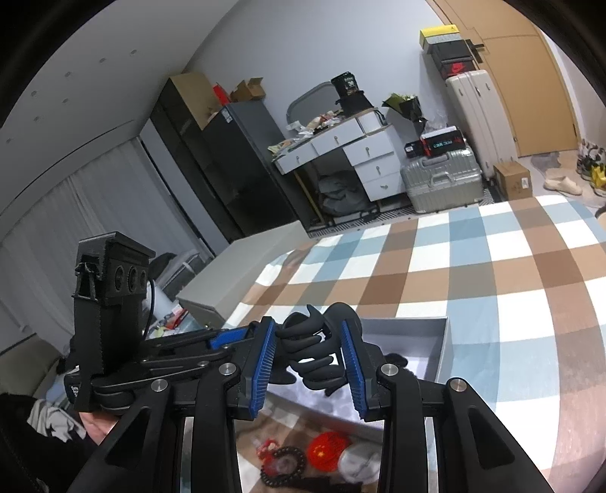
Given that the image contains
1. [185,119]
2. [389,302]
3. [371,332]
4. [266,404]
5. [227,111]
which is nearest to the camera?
[371,332]

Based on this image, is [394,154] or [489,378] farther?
[394,154]

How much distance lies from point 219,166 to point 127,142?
1867 mm

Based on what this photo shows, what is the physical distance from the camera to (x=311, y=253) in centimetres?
54.7

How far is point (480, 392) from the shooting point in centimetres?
13.6

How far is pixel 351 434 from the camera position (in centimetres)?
16.4

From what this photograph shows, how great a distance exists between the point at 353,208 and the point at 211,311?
1563mm

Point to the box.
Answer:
[443, 341]

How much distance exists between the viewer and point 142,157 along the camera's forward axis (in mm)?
2494

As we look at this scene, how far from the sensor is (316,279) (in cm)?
44.4

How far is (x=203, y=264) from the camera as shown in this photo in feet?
5.741

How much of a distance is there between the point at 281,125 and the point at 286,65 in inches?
25.33

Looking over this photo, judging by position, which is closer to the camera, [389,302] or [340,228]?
[389,302]

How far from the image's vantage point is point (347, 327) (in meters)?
0.109

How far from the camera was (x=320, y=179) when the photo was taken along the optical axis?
2.019 meters

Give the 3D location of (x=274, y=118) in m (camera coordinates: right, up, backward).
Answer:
(-0.361, 1.452, -2.010)

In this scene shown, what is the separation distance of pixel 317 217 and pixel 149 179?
2565 mm

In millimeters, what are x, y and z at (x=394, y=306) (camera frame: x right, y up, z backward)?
(108, -55, -284)
